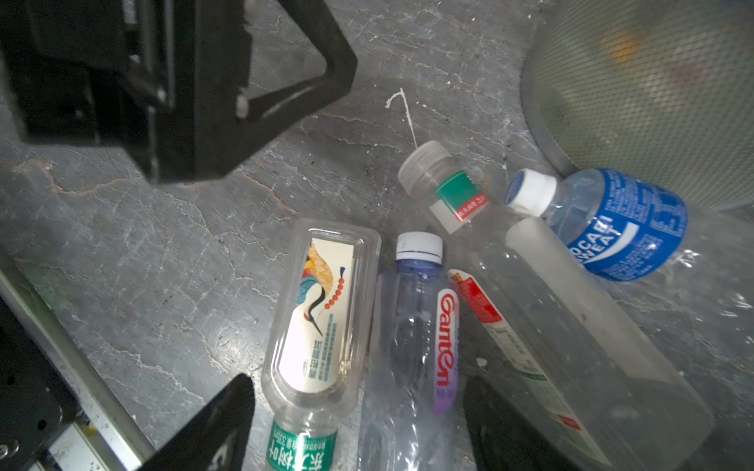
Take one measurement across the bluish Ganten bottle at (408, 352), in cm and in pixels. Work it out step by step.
Actual size ≈ 5.0 cm
Edge pixels: (372, 350), (458, 356)
Apparent size = √((458 − 372)² + (356 − 350)²) = 86 px
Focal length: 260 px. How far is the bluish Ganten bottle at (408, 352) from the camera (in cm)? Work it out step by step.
Depth = focal length × actual size ÷ apparent size = 260 × 5.0 ÷ 86 = 15.1 cm
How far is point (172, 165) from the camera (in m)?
0.07
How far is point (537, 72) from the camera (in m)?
0.23
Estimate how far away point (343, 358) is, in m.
0.14
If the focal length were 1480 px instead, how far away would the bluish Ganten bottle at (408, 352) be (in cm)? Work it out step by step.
Depth = focal length × actual size ÷ apparent size = 1480 × 5.0 ÷ 86 = 86.0 cm
